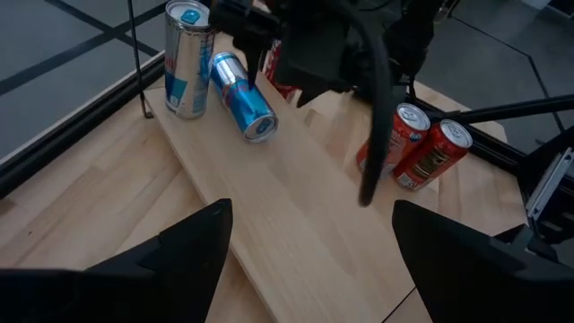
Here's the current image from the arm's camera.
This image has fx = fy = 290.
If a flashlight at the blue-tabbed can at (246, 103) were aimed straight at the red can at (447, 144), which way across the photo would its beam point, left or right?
Right.
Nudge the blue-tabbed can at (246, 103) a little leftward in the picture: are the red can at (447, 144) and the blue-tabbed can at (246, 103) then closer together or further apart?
Further apart.
